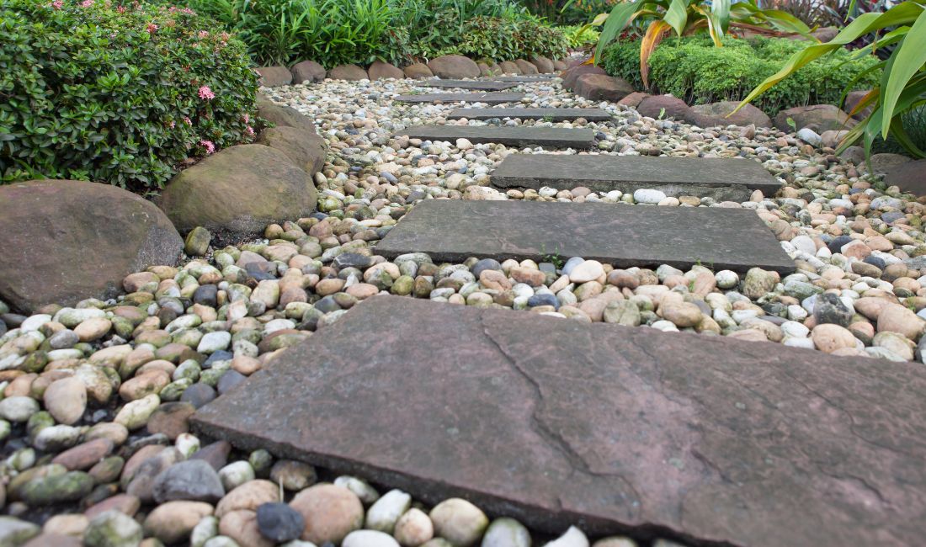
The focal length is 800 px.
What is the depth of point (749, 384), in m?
0.80
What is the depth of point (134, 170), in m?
1.20
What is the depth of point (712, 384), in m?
0.80
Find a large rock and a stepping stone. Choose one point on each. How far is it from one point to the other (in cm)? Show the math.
Large rock: at (240, 193), depth ≈ 126.5 cm
Stepping stone: at (587, 233), depth ≈ 120.5 cm
Difference across the image ≈ 54.5 cm
Depth difference = 126.5 - 120.5 = 6.0 cm
Distance = √(difference across the image² + depth difference²) = √(54.5² + 6.0²) = 54.8 cm
